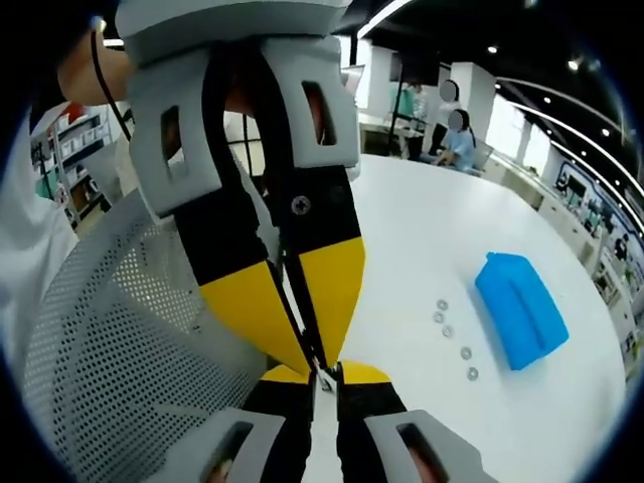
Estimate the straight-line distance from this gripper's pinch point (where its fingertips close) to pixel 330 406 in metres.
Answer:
0.068

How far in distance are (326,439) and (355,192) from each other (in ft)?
1.407

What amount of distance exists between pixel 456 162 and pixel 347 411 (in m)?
2.257

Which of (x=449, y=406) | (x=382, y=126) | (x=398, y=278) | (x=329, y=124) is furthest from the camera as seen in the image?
(x=382, y=126)

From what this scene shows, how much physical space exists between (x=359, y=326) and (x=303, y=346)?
15.3 cm

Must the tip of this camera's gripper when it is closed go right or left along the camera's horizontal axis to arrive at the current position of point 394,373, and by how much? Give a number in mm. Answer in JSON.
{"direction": "right", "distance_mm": 63}

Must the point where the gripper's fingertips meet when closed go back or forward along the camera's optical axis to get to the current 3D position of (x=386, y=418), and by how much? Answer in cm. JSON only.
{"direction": "back", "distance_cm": 7.4}

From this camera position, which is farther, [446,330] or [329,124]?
[446,330]

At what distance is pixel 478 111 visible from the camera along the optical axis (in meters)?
2.290

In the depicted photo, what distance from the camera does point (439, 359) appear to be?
18.1 cm

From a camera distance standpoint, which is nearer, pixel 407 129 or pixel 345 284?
pixel 345 284

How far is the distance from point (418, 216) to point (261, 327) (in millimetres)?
401

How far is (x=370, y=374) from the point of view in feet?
0.267

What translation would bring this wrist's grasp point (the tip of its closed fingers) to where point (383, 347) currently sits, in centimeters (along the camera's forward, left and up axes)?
(6.7, -5.5, -2.9)

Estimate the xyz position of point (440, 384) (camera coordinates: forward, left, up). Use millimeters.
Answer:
(160, -115, -127)

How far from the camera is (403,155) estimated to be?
200.3 cm

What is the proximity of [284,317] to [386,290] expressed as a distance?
0.680ft

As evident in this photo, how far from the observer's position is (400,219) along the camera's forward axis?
14.64 inches

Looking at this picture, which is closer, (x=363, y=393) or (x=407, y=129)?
(x=363, y=393)

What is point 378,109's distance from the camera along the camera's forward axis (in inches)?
132.29

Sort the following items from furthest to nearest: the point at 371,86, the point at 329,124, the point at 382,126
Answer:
the point at 371,86 → the point at 382,126 → the point at 329,124

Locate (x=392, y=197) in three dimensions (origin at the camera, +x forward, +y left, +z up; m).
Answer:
(0.442, -0.152, 0.130)

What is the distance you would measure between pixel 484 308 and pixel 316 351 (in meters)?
0.280

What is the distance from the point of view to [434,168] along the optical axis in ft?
2.300

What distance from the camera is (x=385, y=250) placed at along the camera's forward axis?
0.304m

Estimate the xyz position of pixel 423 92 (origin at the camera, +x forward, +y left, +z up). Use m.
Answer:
(1.699, -1.131, 1.883)

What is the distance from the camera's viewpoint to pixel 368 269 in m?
0.271
